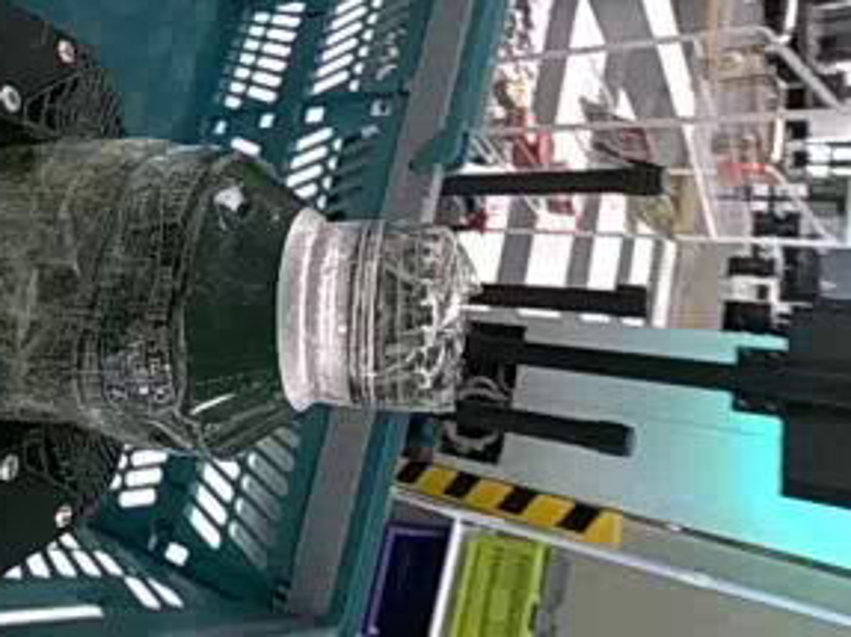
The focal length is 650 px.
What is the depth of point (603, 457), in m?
1.868
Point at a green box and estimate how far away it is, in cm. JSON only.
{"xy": [502, 585], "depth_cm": 160.3}
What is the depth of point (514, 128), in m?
1.807
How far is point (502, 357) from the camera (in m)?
1.329
